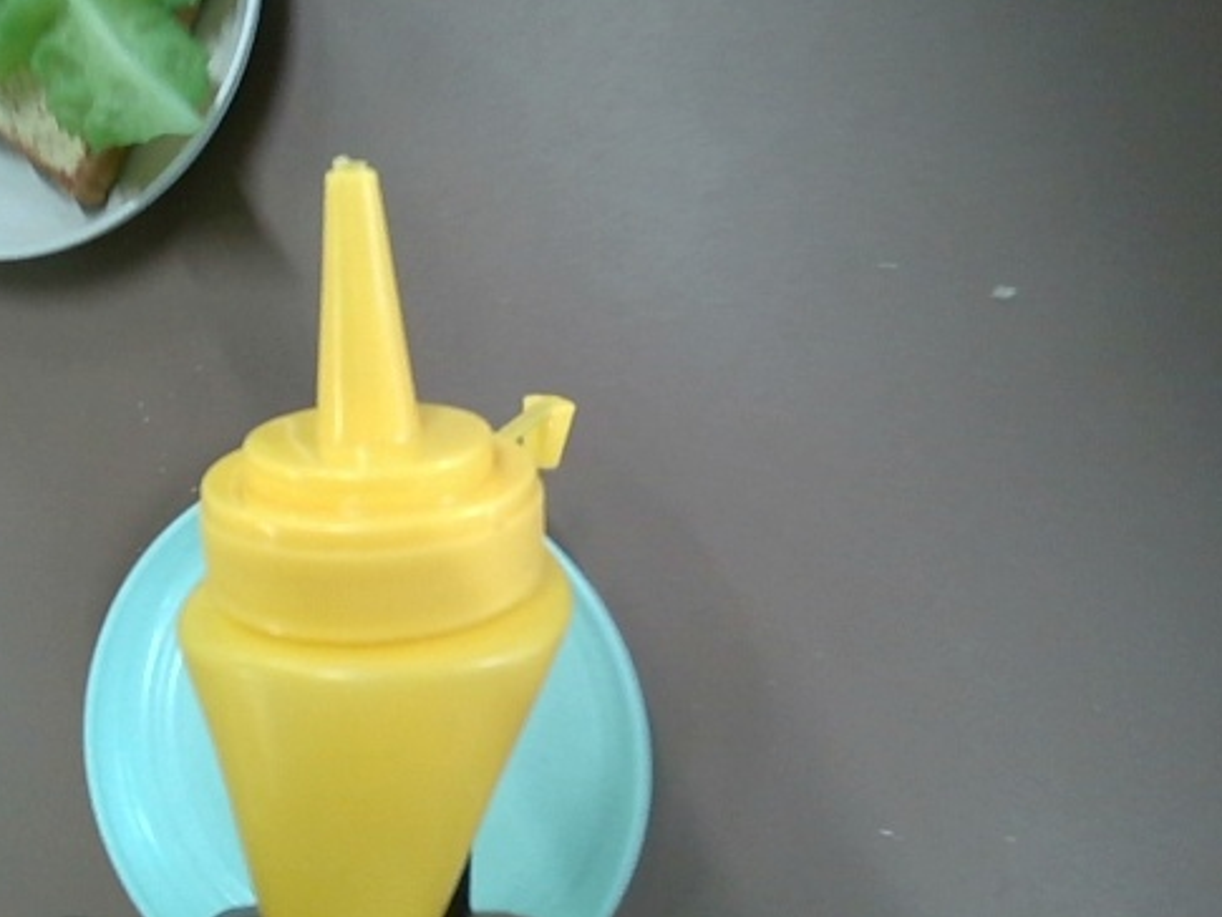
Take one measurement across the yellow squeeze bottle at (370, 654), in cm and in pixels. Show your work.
Real size ≈ 3.6 cm
Edges: (196, 594), (530, 709)
Size in pixels = √((530 - 196)² + (709 - 594)²) = 353 px
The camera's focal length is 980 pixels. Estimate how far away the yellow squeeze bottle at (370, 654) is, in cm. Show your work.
Depth = focal length × real size / size in pixels = 980 × 3.6 / 353 = 10.0 cm
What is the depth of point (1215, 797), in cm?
29.3
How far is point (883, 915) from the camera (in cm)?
31.5
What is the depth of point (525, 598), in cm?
10.3
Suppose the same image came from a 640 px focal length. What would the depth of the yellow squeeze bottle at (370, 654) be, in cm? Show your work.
Depth = focal length × real size / size in pixels = 640 × 3.6 / 353 = 6.5 cm
